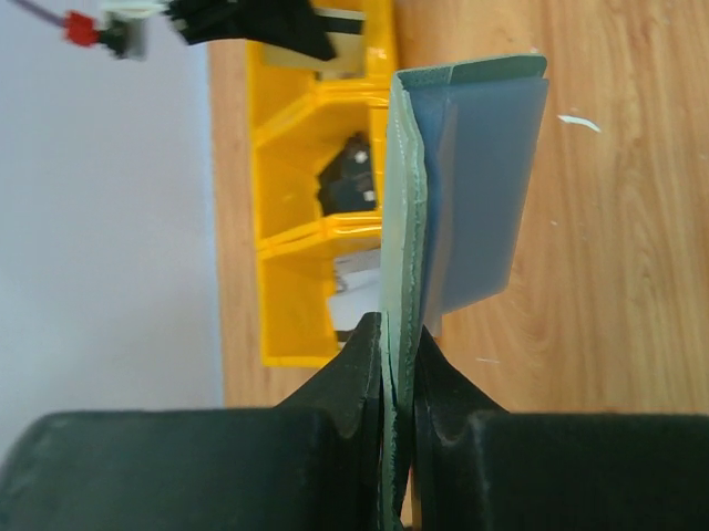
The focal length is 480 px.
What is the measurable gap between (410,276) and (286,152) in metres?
0.47

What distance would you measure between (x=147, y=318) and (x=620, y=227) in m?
0.63

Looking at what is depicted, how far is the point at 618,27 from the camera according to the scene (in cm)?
30.4

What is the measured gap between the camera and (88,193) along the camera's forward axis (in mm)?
691

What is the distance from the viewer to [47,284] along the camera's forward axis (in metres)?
0.64

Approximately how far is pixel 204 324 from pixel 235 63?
398 mm

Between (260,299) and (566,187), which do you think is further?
(260,299)

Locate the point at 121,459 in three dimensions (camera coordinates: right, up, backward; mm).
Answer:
(-16, -13, -34)

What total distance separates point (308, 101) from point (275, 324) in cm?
22.3

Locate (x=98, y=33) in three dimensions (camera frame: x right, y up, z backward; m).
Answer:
(-0.187, 0.171, -0.372)

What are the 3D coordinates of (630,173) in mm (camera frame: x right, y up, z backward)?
(182, 61, -296)

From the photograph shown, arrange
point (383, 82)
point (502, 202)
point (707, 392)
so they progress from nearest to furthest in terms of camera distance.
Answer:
point (502, 202)
point (707, 392)
point (383, 82)

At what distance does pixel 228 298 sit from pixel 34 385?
0.25m

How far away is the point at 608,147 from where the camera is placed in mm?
308

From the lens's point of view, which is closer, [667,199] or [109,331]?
[667,199]

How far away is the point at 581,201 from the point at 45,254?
641mm

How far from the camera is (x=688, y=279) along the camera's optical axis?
269 millimetres

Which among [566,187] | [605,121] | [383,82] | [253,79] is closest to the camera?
[605,121]

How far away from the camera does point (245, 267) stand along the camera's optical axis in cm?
69.9

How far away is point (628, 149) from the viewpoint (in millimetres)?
298

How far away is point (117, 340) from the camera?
682 millimetres

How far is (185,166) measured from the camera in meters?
0.78
